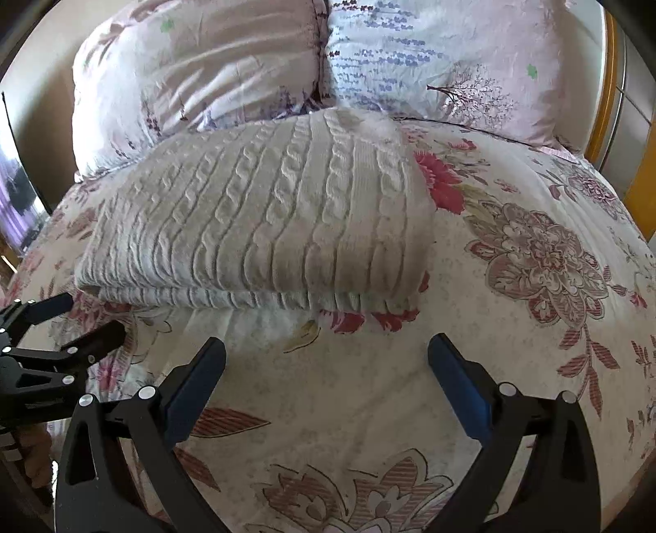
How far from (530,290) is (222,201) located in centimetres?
19.1

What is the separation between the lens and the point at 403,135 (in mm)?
153

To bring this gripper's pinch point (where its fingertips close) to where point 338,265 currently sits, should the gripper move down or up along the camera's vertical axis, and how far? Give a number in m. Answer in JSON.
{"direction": "up", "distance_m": 0.037}

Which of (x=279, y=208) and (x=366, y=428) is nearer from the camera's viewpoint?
(x=366, y=428)

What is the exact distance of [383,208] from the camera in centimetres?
11.0

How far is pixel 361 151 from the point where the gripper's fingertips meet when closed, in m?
0.11

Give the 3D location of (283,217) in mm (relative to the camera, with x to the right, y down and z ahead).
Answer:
(-21, -23, 116)

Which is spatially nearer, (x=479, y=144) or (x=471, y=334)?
(x=471, y=334)

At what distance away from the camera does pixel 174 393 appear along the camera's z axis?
64 millimetres

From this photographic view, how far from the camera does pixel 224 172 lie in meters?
0.14

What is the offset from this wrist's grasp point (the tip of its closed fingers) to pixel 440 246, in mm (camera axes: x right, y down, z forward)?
(70, -49, 19)

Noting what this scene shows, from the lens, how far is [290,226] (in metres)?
0.11

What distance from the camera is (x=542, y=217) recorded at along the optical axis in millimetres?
166

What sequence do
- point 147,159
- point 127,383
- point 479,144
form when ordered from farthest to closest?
point 479,144 → point 147,159 → point 127,383

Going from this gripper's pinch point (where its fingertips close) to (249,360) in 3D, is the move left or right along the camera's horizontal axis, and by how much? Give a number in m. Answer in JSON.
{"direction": "left", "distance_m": 0.038}

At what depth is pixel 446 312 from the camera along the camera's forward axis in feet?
0.39

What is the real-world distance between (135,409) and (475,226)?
21.3 centimetres

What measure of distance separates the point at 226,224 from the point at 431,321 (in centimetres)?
11.0

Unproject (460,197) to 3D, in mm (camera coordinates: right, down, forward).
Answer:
(110, -57, 183)

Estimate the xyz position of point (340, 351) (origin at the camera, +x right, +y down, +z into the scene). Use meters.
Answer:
(0.006, 0.039, 0.111)

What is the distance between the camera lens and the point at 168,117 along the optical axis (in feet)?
0.84

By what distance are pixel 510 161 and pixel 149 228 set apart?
1.180 feet

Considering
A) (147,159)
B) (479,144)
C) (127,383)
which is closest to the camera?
(127,383)

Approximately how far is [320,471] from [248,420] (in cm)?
3.8

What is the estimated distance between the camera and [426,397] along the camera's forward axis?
0.09 m

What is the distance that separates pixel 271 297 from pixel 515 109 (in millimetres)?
392

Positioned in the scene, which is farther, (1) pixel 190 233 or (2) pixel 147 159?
(2) pixel 147 159
